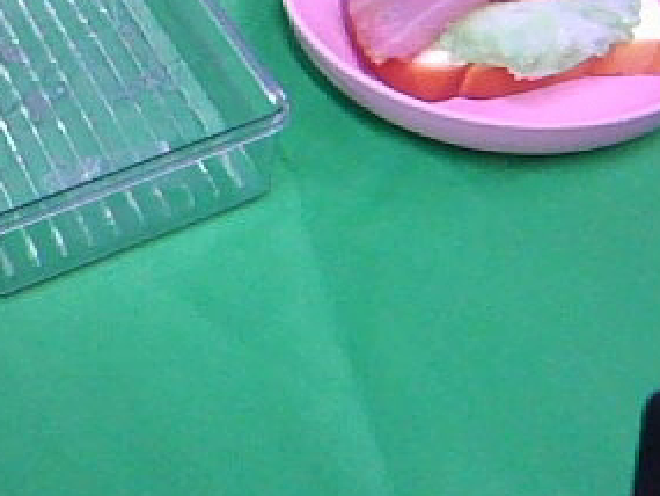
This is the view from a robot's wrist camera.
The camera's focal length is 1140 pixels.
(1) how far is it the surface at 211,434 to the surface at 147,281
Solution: 7.0 centimetres.
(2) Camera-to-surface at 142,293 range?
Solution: 43.0 centimetres.
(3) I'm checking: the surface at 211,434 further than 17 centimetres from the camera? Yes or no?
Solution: Yes.
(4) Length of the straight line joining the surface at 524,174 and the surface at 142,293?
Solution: 16.4 centimetres.
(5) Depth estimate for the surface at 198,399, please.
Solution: 40.5 centimetres.
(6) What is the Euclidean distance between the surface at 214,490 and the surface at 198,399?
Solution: 3.5 centimetres.
